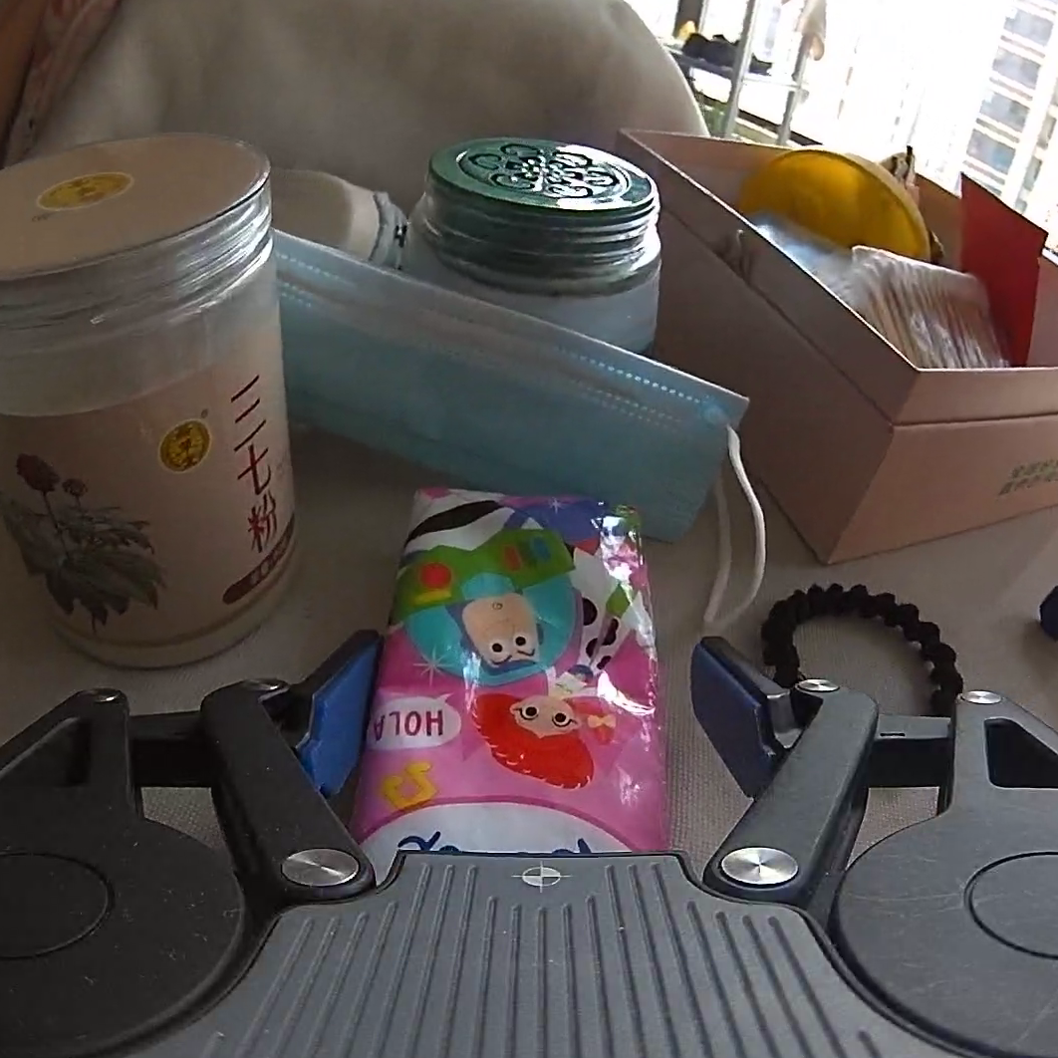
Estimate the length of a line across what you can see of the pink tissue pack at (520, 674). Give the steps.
Real size ≈ 5.1 cm
Endpoints: (376, 683), (657, 667)
Size in pixels = √((657 − 376)² + (683 − 667)²) = 281 px
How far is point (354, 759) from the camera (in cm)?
11.1
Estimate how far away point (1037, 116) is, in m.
1.57
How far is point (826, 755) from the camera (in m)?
0.08
